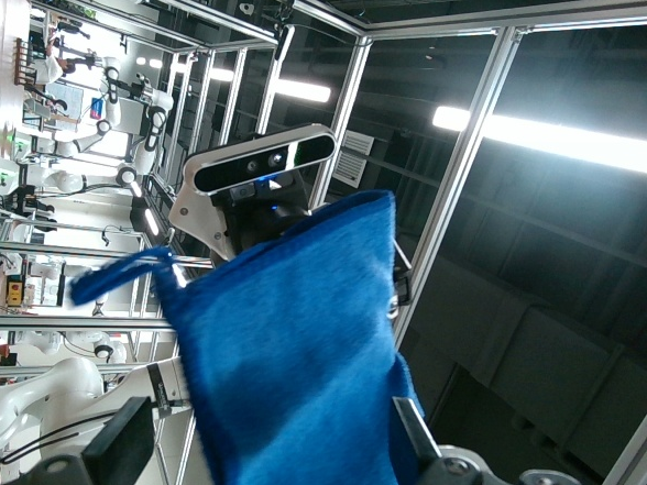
To get the tool pointing straight at the towel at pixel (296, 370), which way do I go and by how much (inches)?
0.4 right / 1.3 up
